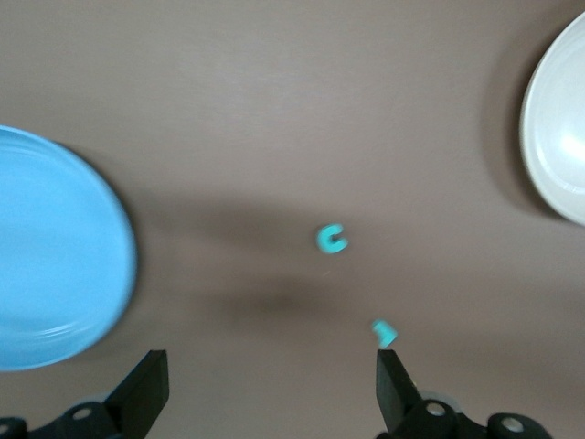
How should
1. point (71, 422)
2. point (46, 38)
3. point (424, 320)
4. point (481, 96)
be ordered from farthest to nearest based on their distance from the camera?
point (424, 320), point (481, 96), point (46, 38), point (71, 422)

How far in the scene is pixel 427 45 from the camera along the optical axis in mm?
302

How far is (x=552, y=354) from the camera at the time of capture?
0.381m

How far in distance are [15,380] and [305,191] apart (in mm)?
319

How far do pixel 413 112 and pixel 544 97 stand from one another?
0.115 metres

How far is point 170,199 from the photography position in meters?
0.306

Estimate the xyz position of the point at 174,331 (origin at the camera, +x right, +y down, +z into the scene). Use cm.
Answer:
(-11.4, 10.1, 33.1)

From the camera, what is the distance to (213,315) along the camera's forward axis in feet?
1.089

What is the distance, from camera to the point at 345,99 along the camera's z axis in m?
0.304

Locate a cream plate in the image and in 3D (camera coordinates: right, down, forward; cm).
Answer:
(558, 120), at (23.7, -9.3, 31.7)

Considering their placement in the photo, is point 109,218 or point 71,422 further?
point 109,218

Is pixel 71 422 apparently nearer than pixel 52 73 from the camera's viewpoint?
Yes

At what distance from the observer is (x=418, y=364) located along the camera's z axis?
0.366m

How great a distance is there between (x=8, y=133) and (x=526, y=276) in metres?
0.477

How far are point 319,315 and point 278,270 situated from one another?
0.062 metres

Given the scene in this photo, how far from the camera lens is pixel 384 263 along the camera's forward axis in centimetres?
33.9

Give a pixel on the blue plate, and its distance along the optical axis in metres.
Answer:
(55, 248), 0.299 metres

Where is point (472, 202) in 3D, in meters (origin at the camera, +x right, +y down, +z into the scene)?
(0.168, -0.020, 0.336)

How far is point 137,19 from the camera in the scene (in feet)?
0.907
